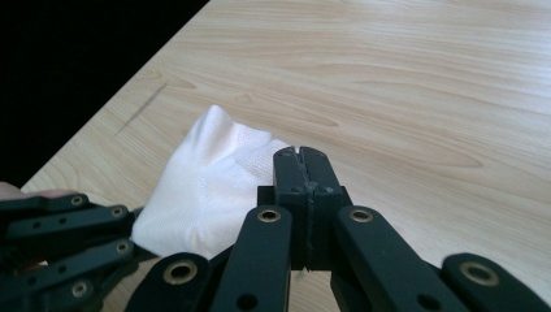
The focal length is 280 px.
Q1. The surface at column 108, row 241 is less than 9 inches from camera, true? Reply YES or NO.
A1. YES

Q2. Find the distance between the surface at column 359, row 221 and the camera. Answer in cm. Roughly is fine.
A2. 7 centimeters

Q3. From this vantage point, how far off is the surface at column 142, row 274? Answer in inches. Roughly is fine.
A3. 8 inches

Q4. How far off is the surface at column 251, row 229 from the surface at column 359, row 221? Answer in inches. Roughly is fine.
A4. 1 inch

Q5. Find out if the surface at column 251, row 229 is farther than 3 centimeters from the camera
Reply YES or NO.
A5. YES

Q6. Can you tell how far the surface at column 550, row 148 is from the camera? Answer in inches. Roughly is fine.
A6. 6 inches

